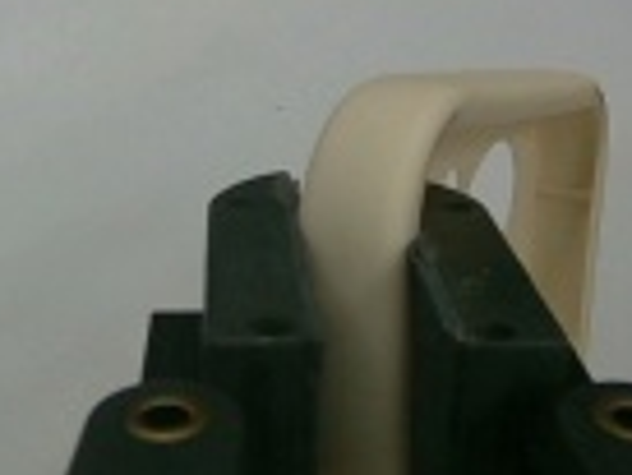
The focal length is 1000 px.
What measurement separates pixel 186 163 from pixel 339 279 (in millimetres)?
246

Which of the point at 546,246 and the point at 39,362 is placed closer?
the point at 546,246

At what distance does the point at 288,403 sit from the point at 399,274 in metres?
0.02

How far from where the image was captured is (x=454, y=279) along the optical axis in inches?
3.55

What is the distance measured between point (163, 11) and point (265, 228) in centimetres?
29.8

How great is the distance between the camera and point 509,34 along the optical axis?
41.1 centimetres

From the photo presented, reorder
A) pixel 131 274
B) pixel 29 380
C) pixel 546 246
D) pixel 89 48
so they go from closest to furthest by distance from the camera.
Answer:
pixel 546 246, pixel 29 380, pixel 131 274, pixel 89 48

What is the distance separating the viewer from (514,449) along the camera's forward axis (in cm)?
8.1

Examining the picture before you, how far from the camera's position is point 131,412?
73mm

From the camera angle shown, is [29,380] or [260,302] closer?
[260,302]

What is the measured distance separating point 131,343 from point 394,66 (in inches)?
6.30

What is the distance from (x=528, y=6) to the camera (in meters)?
0.42

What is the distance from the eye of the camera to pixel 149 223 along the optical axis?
32.0cm

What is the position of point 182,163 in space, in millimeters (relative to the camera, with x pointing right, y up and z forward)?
(-46, 25, 338)

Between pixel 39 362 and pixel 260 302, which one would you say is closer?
pixel 260 302

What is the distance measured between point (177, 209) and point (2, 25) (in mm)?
106

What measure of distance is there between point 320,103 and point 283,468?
11.54 inches

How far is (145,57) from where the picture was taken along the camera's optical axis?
1.198 ft

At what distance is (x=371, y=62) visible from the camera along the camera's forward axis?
38.6cm

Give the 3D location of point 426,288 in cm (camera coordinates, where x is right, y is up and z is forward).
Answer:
(1.0, -0.4, 8.9)

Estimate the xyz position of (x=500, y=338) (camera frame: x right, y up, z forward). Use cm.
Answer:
(1.5, -0.8, 8.1)

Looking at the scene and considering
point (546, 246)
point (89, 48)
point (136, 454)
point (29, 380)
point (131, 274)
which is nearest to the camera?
point (136, 454)

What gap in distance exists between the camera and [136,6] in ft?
1.25
